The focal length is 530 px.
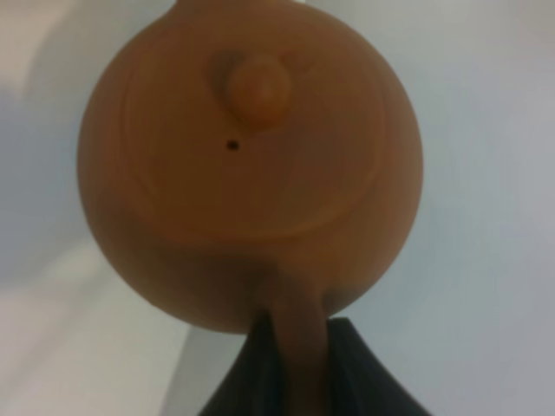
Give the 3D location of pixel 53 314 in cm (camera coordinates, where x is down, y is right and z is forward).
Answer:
(4.8, -10.4, 24.5)

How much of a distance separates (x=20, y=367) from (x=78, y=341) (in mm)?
32

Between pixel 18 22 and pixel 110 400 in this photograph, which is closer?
pixel 18 22

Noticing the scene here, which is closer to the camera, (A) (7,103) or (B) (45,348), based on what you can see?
(A) (7,103)

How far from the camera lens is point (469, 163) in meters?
0.313

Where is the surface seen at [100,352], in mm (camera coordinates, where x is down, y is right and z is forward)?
(77, -96, 285)

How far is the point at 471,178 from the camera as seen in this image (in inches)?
12.39

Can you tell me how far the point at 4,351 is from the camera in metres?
0.228

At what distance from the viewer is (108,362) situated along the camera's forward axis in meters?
0.294

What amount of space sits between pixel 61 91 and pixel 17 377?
13.1 cm

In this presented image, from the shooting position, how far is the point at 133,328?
0.302 meters

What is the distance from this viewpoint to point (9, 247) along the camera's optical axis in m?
0.211

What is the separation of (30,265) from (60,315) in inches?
1.44

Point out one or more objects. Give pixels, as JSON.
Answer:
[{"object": "teapot", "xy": [252, 165]}]

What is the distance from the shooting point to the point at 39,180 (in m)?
0.211

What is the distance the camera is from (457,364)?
0.343 metres
